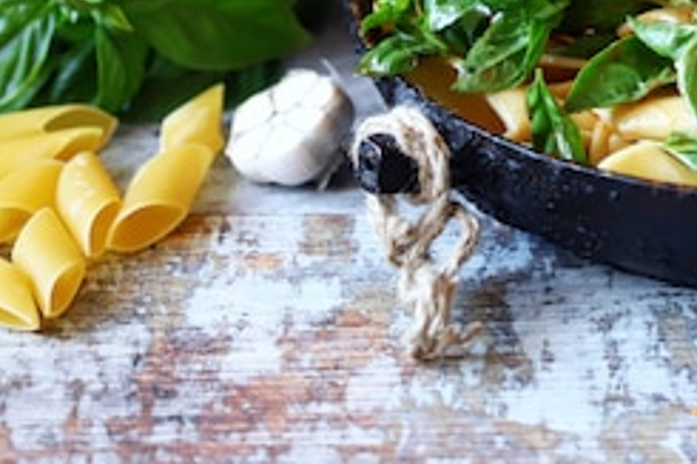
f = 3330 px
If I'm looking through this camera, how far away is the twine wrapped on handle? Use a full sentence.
Relative to the camera, the twine wrapped on handle sits at a depth of 90 centimeters.
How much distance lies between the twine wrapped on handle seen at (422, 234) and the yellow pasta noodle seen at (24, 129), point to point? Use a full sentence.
The direct distance between the twine wrapped on handle seen at (422, 234) and the yellow pasta noodle seen at (24, 129) works out to 15 centimeters.
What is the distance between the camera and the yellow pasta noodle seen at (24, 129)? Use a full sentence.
Seen from the camera, the yellow pasta noodle seen at (24, 129) lies at a depth of 98 centimeters.
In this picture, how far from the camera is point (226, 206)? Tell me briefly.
Point (226, 206) sits 96 centimeters from the camera.
